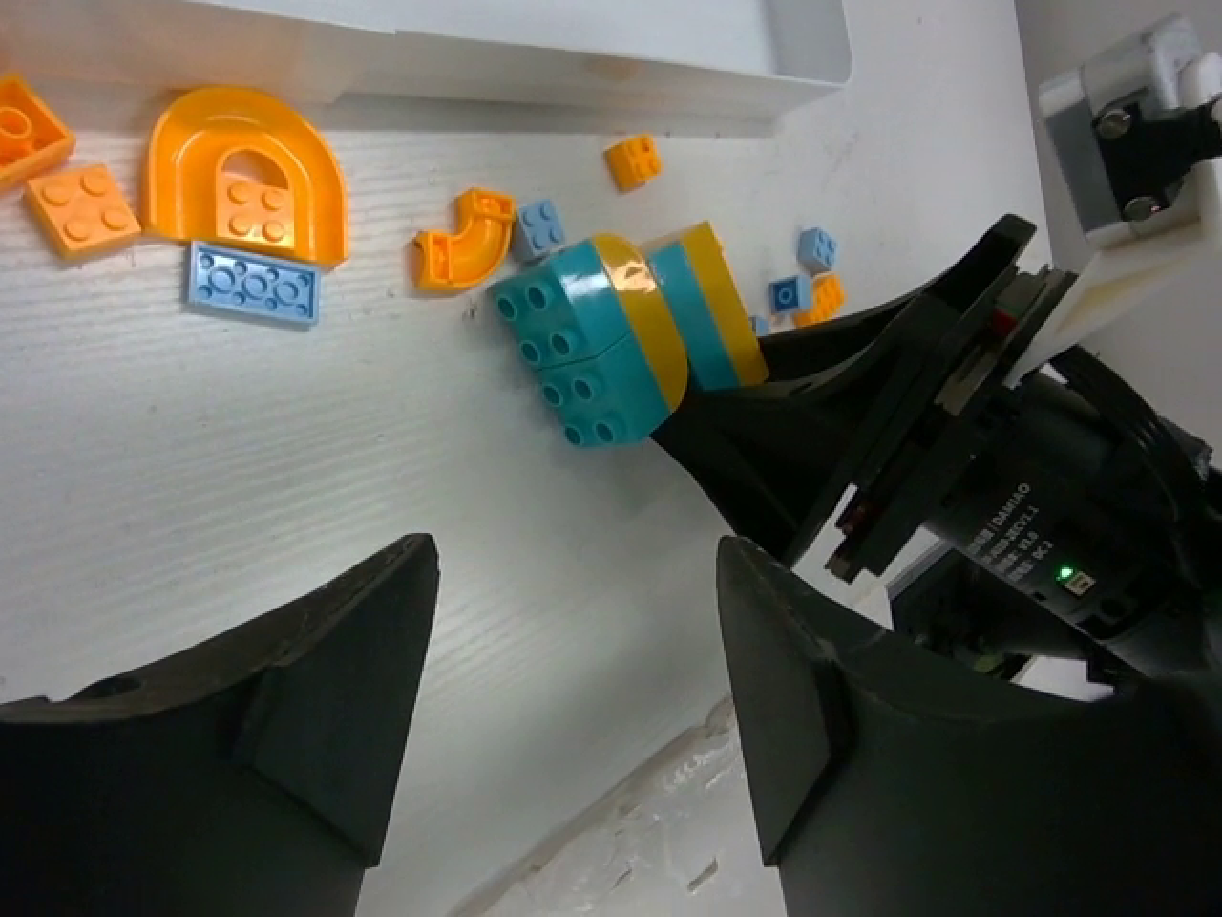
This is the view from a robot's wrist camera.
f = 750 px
[request] whats closer to the camera the light blue plate or the small orange brick
[reply] the light blue plate
[request] Grasp planning: width of the small orange brick?
[reply] 20mm
[request] Grasp planning: width of the light blue plate?
[reply] 17mm
[request] Estimate, in the real 3D scene, the distance from the orange arch near [251, 115] to the small orange brick near [636, 159].
[reply] 137mm
